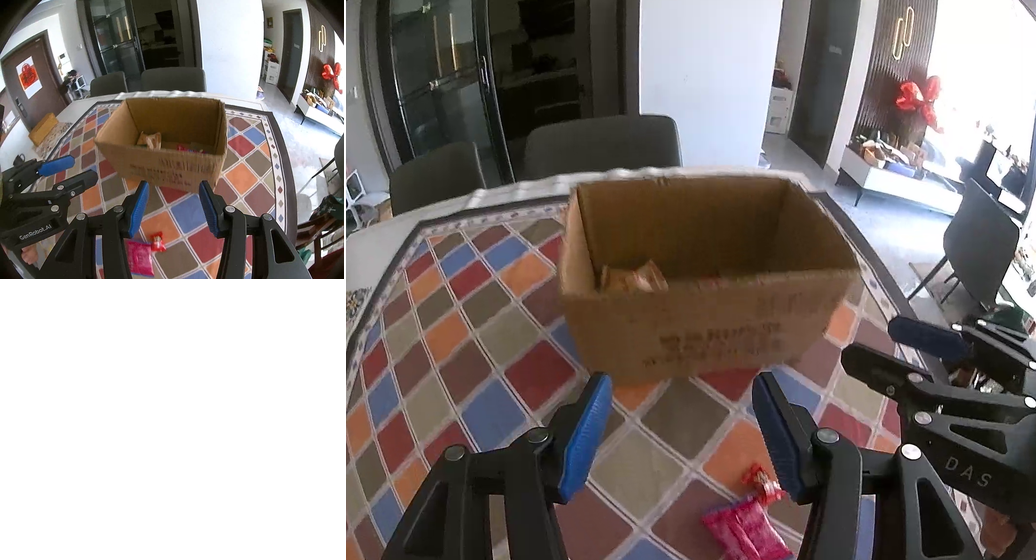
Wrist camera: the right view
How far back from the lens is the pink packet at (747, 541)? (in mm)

About 173 mm from the camera.

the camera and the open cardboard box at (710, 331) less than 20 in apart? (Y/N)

Y

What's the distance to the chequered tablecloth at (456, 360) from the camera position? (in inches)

11 in or so.

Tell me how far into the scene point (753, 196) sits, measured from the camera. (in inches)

I'd say 12 in.

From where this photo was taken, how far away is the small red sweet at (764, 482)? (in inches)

Estimated at 8 in.

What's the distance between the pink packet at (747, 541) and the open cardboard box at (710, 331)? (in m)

That's roughly 0.18 m.

